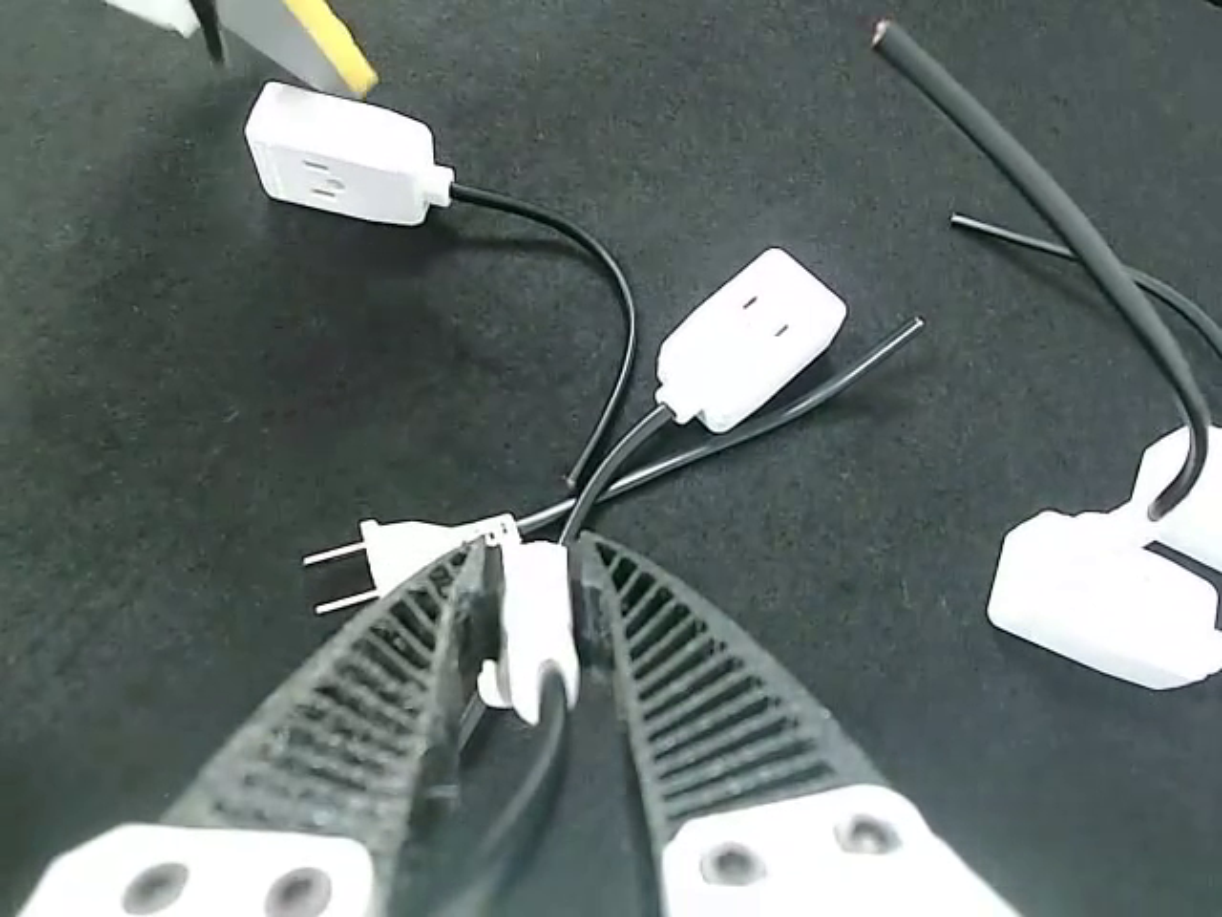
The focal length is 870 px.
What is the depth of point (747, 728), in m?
0.092
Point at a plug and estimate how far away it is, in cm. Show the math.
Location: (757, 333)
Edges: (670, 408), (818, 278)
Size in pixels = sqrt((818 - 670)**2 + (408 - 278)**2) = 197 px
Real size ~ 5.5 cm
Distance from the camera = focal length * real size / size in pixels = 870 * 5.5 / 197 = 24.3 cm
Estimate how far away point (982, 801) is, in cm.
21.0
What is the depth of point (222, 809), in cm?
8.1
